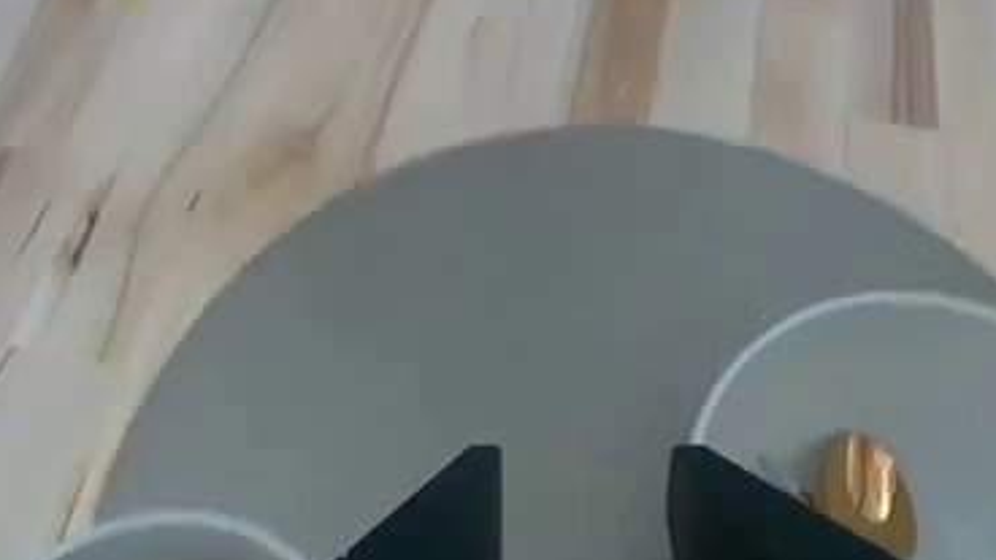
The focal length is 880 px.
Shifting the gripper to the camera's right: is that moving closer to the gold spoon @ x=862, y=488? yes
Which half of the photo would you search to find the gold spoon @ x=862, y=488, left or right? right
